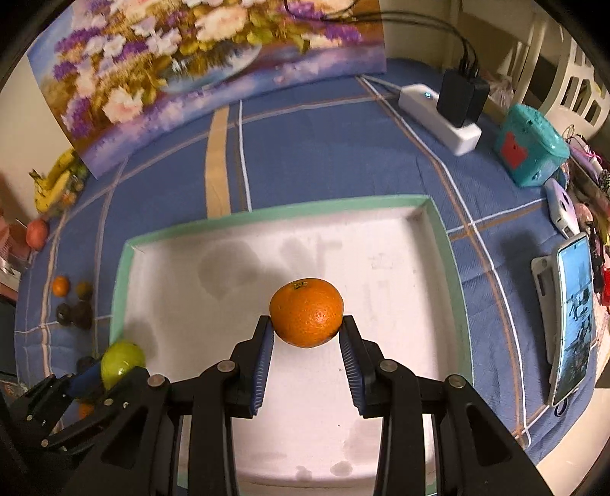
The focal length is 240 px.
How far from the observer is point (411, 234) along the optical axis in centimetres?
18.0

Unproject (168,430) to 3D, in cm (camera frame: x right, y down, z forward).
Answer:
(-4.1, 5.1, 4.8)

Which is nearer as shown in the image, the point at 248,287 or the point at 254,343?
the point at 254,343

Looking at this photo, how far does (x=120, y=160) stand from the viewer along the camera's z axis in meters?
0.305

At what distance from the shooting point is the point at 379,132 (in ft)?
0.741

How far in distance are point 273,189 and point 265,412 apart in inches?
7.57

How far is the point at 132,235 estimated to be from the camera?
0.747 ft

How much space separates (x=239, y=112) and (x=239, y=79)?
0.062m

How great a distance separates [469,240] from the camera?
17.0 cm

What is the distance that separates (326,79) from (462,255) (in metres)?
0.324

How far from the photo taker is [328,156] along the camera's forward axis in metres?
0.219

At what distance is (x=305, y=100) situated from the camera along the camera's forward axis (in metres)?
0.267

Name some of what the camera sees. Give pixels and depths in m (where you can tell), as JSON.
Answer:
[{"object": "power strip", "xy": [435, 116], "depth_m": 0.201}, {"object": "tray", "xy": [446, 244], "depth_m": 0.147}, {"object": "flower painting", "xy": [214, 64]}]

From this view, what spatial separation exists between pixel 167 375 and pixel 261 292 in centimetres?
11.9

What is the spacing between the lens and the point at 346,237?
7.36 inches

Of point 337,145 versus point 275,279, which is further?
point 337,145

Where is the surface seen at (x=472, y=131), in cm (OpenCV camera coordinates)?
(19.4, -15.1, 18.5)

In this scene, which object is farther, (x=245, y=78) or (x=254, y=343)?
(x=245, y=78)
